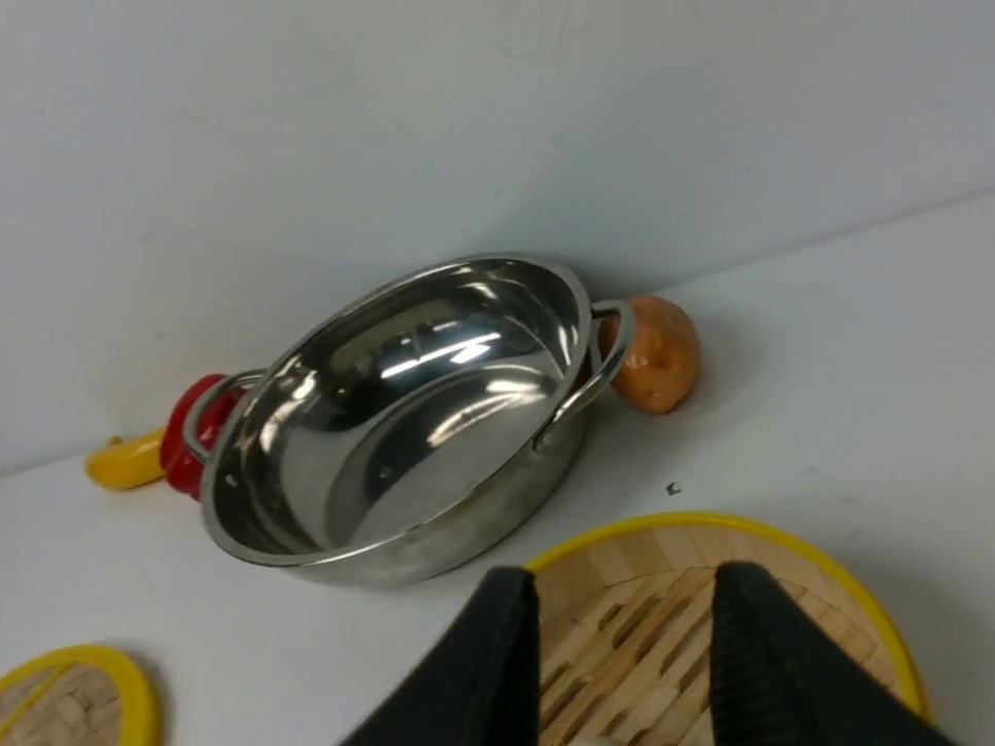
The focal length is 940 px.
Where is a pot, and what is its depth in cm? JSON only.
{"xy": [401, 436], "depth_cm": 71.4}
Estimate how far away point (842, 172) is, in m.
0.643
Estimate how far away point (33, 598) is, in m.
0.668
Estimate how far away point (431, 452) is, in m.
0.691
